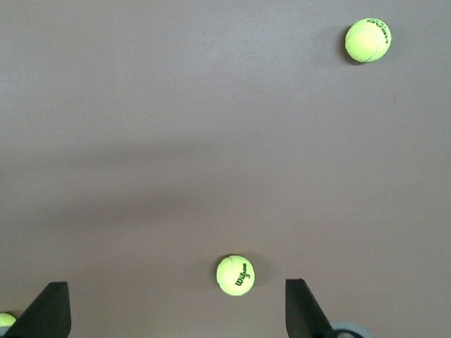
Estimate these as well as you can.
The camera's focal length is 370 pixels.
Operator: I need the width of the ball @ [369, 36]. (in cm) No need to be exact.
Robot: 7
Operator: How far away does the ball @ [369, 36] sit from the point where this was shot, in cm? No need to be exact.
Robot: 56
